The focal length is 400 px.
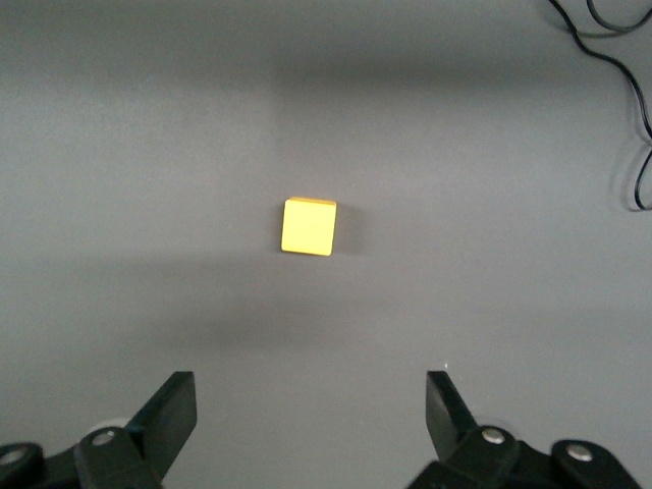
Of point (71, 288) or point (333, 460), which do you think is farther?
point (333, 460)

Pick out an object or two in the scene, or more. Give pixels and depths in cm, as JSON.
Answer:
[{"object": "block", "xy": [309, 227], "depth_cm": 38.5}]

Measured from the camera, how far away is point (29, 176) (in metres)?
0.43

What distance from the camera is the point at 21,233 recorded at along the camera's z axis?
1.456ft

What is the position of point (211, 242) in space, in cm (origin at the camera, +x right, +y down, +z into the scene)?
(-13.2, -0.3, 44.3)

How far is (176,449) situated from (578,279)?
459 mm

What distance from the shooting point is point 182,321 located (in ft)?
1.51

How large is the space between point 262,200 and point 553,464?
375 millimetres

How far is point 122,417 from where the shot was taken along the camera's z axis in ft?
1.59

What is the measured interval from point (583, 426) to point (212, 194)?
0.52 m

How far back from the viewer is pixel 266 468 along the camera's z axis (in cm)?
49.5

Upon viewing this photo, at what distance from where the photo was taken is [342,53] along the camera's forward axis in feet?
1.33

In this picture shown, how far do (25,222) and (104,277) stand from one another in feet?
0.34

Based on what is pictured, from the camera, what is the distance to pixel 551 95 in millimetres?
410

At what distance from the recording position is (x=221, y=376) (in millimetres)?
473

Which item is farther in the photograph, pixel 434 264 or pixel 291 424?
pixel 291 424

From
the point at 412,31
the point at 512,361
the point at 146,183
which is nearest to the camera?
the point at 412,31

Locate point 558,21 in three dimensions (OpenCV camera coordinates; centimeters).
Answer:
(23.5, -22.9, 39.8)
